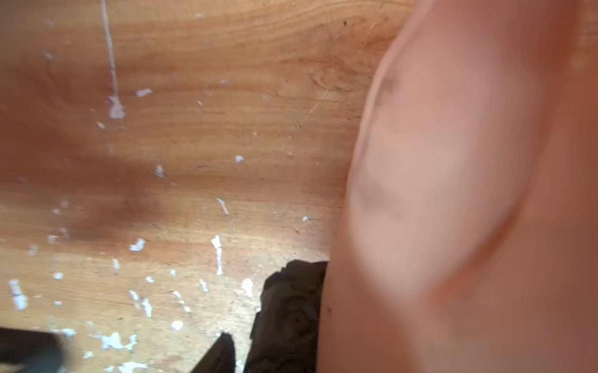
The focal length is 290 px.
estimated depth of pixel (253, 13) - 15.5 centimetres.
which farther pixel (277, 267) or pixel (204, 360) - Pixel (277, 267).
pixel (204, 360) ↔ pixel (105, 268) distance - 14.4 centimetres.
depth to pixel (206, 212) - 17.3 centimetres.
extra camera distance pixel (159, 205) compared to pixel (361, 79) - 3.9 centimetres.
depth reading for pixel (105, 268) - 19.6 centimetres.
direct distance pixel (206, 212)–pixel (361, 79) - 10.8 centimetres.
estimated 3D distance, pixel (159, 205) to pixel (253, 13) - 11.4 centimetres.
